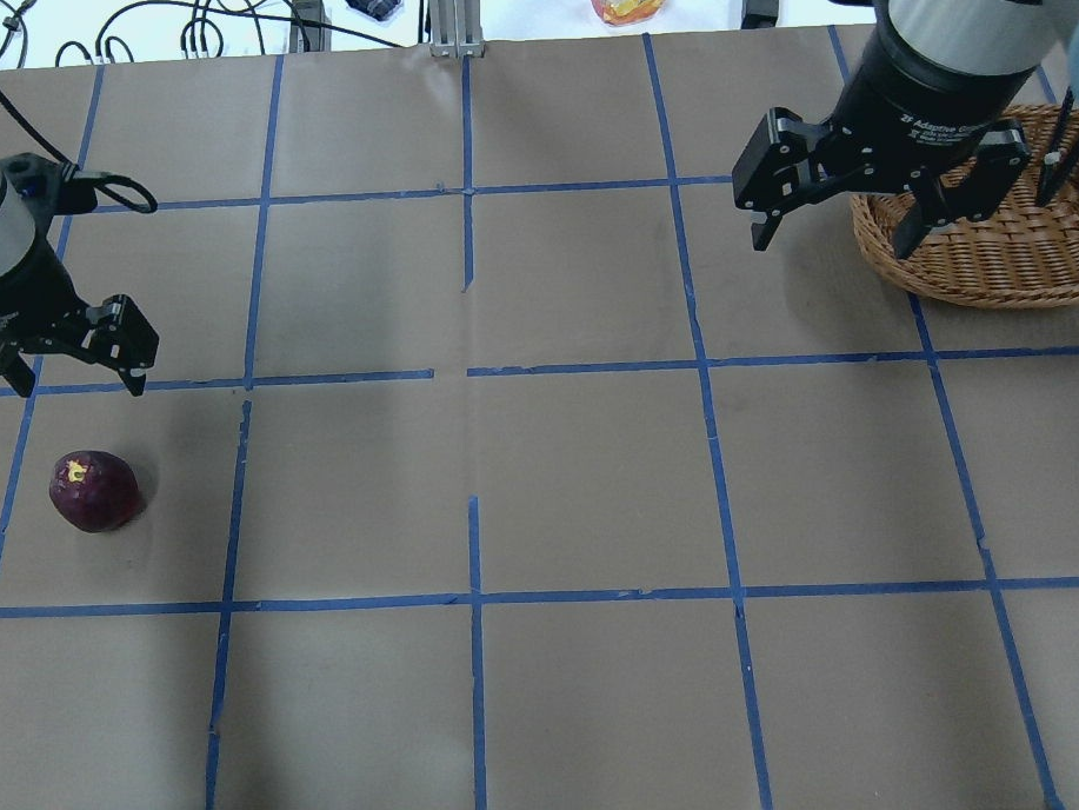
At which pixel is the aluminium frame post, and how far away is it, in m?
(455, 28), 1.028 m
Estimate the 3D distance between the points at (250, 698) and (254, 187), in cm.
58.5
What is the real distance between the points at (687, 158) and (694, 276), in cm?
16.6
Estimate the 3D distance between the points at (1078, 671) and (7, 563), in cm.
101.5
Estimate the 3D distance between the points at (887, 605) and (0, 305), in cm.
77.9
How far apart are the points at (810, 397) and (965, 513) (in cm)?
17.8
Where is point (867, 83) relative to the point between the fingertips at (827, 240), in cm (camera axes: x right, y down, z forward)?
-4.0, -5.6, -13.1
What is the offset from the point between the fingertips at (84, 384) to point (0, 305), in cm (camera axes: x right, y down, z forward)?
1.2, -5.1, -14.7
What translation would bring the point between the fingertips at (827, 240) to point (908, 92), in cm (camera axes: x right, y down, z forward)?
-3.0, -4.4, -15.1
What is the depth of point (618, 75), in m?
1.041
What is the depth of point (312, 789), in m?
0.724
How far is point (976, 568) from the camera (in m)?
0.774
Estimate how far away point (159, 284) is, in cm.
95.3
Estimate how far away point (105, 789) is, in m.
0.735
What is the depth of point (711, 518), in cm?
80.5
